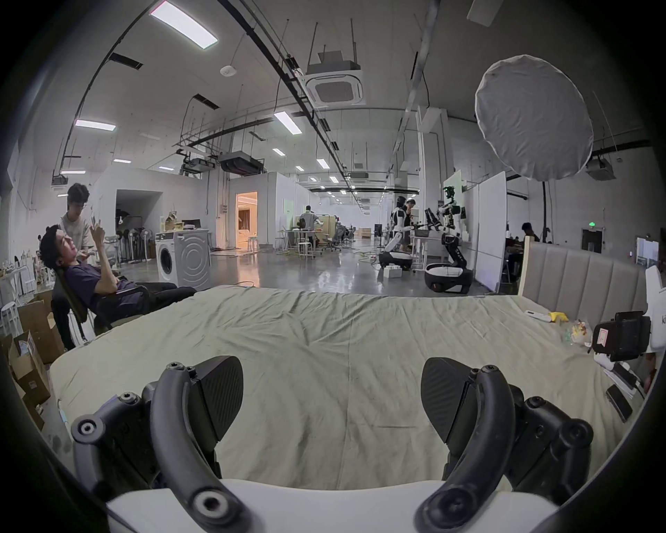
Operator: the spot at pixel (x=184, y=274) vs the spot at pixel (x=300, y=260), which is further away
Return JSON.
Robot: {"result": "spot at pixel (x=300, y=260)"}
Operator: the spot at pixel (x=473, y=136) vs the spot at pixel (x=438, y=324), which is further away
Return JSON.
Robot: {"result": "spot at pixel (x=473, y=136)"}
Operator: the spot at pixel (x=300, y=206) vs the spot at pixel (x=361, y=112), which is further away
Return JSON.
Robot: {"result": "spot at pixel (x=300, y=206)"}
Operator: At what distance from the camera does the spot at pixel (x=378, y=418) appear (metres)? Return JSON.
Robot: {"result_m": 0.29}
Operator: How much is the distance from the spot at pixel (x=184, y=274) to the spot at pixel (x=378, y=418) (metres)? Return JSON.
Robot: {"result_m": 2.54}
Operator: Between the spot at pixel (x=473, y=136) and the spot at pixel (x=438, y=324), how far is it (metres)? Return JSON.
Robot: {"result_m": 7.90}
